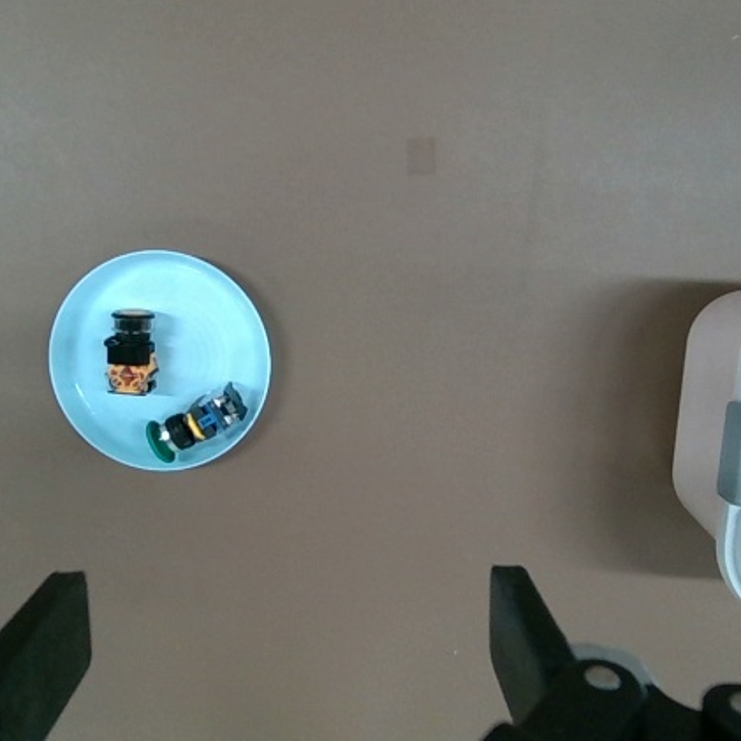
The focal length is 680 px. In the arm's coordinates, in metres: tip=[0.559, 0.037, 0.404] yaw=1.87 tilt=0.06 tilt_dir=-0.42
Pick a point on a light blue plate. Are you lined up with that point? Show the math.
Light blue plate: pixel (212, 340)
Spot straight below the gripper: (342, 336)
Offset right in the image ≈ -0.109 m
Offset up in the image ≈ -0.001 m
Image right, in the arm's axes = (cos(yaw), sin(yaw)) = (cos(1.87), sin(1.87)) = (-0.295, 0.956)
Image up, in the arm's axes = (-sin(yaw), cos(yaw)) = (-0.956, -0.295)
Move = offset right × image right + offset up × image up = -0.109 × (-0.295, 0.956) + (-0.001) × (-0.956, -0.295) = (0.033, -0.104) m
New position = tip + move = (0.559, 0.037) + (0.033, -0.104) = (0.592, -0.067) m
Distance to move = √(0.033² + (-0.104)²) = 0.109 m
Lined up (within 0.02 m)? 0.109 ≥ 0.02, so no
